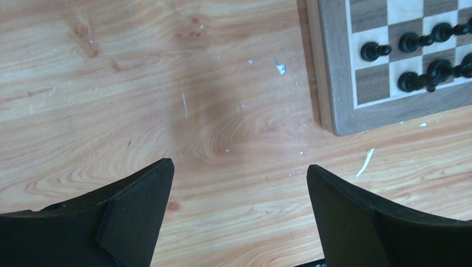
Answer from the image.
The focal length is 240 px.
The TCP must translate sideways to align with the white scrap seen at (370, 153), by 13.8 cm right.
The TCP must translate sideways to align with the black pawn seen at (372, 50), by 10.4 cm right.
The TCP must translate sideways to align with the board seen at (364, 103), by 10.8 cm right.
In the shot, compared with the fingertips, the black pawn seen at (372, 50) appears higher.
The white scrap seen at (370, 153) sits 25.3 cm from the camera.
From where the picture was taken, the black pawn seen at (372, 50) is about 18.9 cm away.
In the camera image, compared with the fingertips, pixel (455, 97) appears higher.
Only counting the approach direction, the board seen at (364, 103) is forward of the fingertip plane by 7.6 cm.
